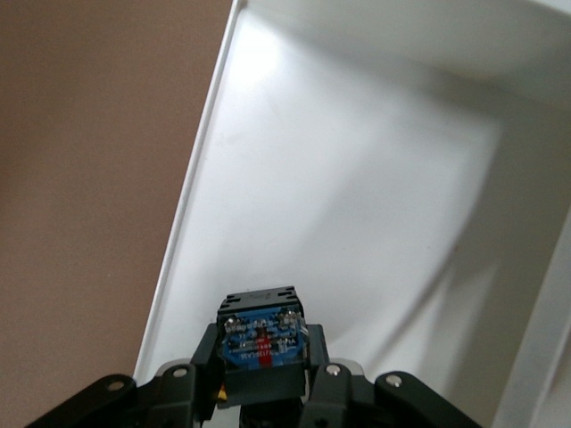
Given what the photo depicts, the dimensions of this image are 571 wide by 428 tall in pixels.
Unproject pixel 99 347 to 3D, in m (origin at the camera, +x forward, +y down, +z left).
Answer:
(0.239, 0.092, 0.132)

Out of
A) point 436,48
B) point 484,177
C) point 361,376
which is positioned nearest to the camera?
point 361,376

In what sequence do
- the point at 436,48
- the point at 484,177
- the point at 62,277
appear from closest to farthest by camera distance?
the point at 436,48, the point at 484,177, the point at 62,277

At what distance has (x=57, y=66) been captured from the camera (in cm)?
22.1

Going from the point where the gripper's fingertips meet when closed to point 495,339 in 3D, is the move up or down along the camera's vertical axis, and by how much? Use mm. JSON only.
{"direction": "down", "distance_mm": 20}

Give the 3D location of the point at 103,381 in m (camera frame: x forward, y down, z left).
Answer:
(0.109, 0.053, 0.058)

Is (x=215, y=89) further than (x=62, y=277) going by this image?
No

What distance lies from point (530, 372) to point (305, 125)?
15.9 centimetres

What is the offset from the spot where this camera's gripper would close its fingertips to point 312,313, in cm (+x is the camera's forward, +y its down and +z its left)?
(4.9, 0.1, -2.6)

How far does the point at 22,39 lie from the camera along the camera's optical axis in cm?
21.7

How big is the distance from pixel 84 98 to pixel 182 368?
19.3cm

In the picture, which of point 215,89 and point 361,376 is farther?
point 215,89

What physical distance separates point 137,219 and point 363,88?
16.8 centimetres

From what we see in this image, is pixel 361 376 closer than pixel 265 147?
Yes

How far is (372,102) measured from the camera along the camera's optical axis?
0.203 meters

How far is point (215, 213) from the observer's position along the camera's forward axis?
20.6 centimetres

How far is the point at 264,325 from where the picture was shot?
0.423 ft

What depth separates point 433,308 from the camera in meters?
0.217

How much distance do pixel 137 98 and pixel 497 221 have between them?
0.800 ft

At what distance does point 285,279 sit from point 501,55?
16.5cm

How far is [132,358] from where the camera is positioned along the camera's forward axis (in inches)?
9.54

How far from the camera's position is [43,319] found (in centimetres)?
23.5

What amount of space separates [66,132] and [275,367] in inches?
8.08

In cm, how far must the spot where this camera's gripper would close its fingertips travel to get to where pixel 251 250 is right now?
6.0

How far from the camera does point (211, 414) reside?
0.422ft

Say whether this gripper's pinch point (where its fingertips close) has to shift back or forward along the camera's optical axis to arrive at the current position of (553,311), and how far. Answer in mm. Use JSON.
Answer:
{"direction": "back", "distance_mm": 30}

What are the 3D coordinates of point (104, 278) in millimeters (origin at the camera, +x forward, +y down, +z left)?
(235, 43, 125)
